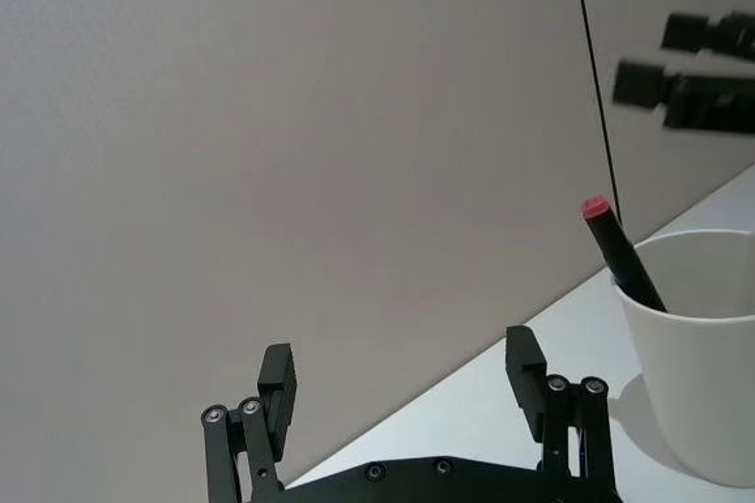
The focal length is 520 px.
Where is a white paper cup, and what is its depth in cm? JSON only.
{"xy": [715, 356], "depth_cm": 23.4}
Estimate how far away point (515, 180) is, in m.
0.415
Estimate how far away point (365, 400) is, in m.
0.369
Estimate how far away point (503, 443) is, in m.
0.334
